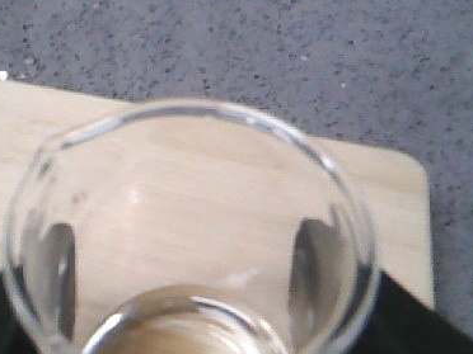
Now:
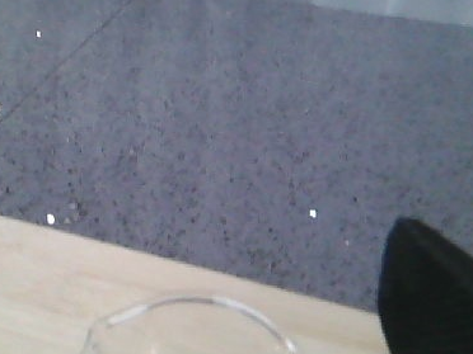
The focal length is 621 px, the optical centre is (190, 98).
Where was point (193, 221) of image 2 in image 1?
[168, 71]
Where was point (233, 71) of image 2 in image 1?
out of view
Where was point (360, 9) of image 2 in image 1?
out of view
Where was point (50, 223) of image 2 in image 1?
[2, 78]
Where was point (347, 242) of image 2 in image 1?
[344, 85]
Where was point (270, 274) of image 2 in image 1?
hidden
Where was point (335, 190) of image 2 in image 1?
[328, 35]
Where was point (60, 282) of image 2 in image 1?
[9, 130]
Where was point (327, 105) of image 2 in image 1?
out of view
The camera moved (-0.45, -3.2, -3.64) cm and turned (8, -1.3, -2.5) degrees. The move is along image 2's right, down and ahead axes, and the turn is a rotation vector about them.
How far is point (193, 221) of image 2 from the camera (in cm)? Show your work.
Same point in image 1: (168, 71)
Lens distortion: small
Without the rotation = (168, 71) rotated by (-8, 1.3, 2.5) degrees = (181, 157)
Parallax in y = 157 - 221 = -64 px
Pixels from centre = 157 - 98 = 59 px
Depth = (focal length × move down - pixels from centre × move ahead) / parallax = (621 × (-3.2) - 59 × (-3.64)) / (-64) = (-1987.2 - (-214.76)) / (-64) = -1772.44 / (-64) = 27.7 cm
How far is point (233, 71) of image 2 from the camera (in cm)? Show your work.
Same point in image 1: out of view, so can't triangulate
Estimated depth ≈ 40.4 cm
